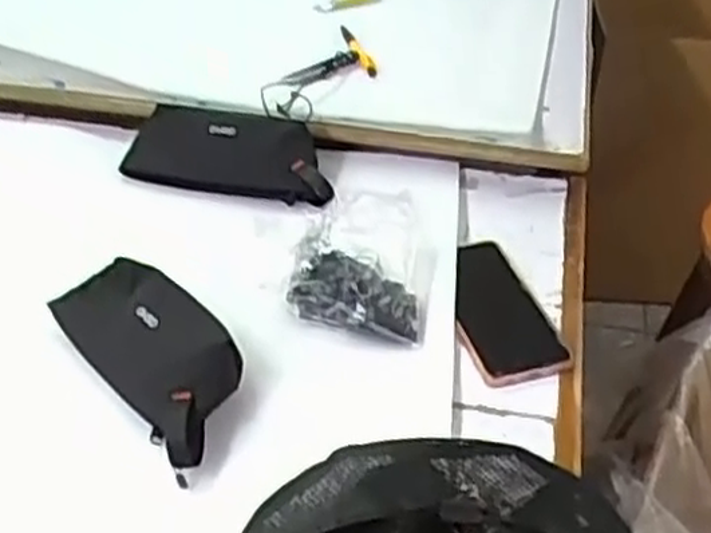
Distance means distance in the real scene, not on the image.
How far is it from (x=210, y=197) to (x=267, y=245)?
83mm

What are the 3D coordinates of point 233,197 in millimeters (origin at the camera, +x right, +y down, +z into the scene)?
(-113, -64, 893)

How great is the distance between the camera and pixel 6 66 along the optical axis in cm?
103.1

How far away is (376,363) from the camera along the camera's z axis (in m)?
0.767

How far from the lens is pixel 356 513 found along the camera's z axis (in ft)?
1.763

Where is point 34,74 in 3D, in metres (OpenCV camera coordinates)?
(-0.341, -0.204, 1.027)

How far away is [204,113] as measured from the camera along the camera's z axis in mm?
917

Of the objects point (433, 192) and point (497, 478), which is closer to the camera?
point (497, 478)

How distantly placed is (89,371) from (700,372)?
65.0 cm

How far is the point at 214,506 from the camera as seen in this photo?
25.75 inches

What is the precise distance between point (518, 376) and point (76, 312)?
1.151 feet

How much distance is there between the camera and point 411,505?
0.546m

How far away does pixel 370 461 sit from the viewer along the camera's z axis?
0.632m

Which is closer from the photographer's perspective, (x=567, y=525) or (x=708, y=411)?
(x=567, y=525)

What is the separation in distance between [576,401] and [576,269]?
164 millimetres

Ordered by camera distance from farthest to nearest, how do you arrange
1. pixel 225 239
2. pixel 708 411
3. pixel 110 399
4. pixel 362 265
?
pixel 708 411 > pixel 225 239 > pixel 362 265 > pixel 110 399

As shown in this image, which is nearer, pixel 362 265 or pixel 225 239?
pixel 362 265

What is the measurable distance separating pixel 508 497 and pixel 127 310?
320mm

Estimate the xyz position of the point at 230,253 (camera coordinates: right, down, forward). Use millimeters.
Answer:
(-108, -11, 839)

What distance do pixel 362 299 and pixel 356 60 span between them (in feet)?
1.122

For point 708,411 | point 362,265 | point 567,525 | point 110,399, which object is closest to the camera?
point 567,525

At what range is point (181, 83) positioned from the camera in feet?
5.037

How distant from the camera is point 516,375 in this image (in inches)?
29.25
